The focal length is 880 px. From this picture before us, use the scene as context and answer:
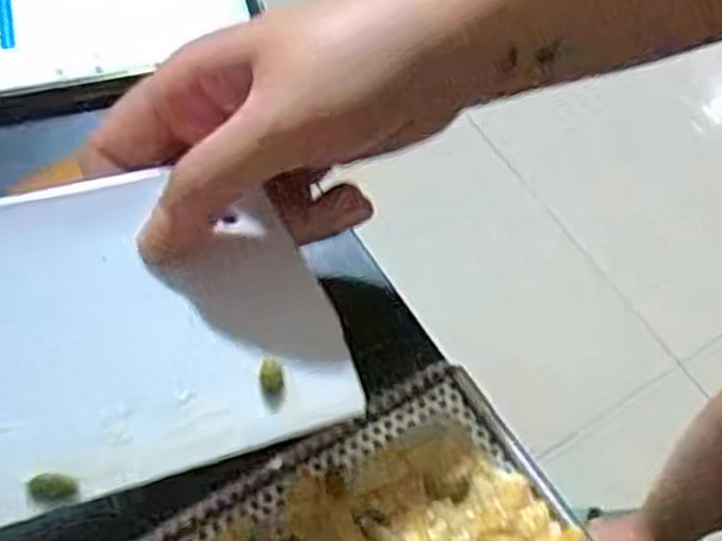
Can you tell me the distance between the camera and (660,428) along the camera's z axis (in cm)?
119.0

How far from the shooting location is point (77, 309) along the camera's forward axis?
266 mm

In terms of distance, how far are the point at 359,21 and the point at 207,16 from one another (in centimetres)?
19.9

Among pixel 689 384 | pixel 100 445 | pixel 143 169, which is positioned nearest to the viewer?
pixel 100 445

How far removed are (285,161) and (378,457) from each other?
0.12m

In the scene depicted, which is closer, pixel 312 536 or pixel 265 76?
pixel 265 76

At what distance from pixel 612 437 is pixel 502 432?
90.5cm

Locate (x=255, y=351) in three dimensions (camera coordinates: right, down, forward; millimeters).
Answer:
(-32, 25, 272)

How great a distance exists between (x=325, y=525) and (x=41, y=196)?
14.1cm

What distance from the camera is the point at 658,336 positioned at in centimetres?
118.8

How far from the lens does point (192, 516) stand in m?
0.30

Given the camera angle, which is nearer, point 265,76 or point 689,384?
point 265,76

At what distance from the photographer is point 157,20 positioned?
437 millimetres

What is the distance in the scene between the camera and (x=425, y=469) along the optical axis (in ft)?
1.03

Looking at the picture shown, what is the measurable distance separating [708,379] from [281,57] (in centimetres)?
109.2

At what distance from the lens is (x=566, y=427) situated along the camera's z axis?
114.0 centimetres

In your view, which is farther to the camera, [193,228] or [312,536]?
[312,536]

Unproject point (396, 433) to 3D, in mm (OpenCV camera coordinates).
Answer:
(13, 60, 323)

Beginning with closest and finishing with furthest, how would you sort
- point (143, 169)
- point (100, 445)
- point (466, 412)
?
point (100, 445) → point (143, 169) → point (466, 412)

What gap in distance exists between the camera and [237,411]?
0.874 feet

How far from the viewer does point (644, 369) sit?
3.884 ft

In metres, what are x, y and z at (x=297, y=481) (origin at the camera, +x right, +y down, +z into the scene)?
(-0.022, 0.075, 0.312)
